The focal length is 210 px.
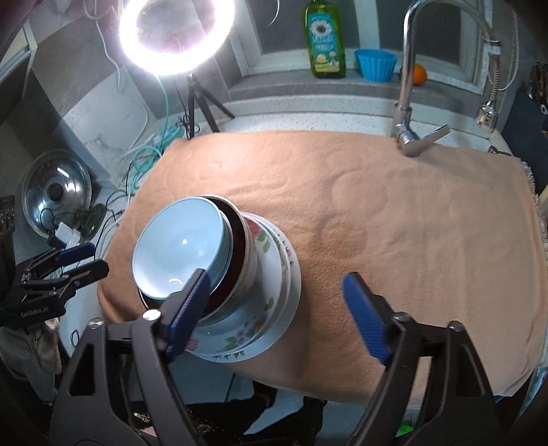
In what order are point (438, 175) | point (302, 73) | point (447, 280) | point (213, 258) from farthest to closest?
1. point (302, 73)
2. point (438, 175)
3. point (447, 280)
4. point (213, 258)

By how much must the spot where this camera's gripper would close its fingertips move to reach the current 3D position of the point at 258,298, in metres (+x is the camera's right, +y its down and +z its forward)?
(-0.018, 0.046, 0.075)

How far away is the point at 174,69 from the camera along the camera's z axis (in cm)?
35.2

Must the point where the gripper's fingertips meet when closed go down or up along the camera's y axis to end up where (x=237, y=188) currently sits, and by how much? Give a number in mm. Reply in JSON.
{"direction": "up", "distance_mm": 87}

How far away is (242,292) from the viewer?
17.9 cm

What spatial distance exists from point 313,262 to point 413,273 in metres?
0.13

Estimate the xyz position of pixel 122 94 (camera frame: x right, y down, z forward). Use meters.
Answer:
(-0.521, -0.421, 0.482)

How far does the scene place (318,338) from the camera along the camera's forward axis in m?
0.21

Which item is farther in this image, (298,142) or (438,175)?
(298,142)

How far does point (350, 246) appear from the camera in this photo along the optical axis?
0.26 meters

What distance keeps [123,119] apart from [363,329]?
2.659 ft

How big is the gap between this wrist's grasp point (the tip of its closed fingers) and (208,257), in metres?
0.07

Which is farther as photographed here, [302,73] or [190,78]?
[302,73]

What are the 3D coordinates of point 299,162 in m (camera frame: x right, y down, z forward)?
(0.042, -0.098, 0.359)

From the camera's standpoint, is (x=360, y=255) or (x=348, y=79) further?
(x=348, y=79)

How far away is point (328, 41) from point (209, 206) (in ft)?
1.49

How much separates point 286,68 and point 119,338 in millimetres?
674

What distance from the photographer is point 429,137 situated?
0.26 m

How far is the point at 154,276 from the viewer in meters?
0.17

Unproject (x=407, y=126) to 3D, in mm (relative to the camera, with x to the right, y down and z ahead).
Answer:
(241, -168, 304)

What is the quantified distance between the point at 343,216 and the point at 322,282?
9.8 cm

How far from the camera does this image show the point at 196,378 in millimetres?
811

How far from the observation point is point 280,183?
340mm

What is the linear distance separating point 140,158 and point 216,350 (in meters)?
0.63

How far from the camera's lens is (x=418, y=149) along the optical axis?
28.8 cm

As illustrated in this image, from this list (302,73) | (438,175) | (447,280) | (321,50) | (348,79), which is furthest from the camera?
(302,73)

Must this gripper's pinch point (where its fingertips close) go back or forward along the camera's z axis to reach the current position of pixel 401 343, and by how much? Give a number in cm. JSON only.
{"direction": "back", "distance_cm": 7.3}
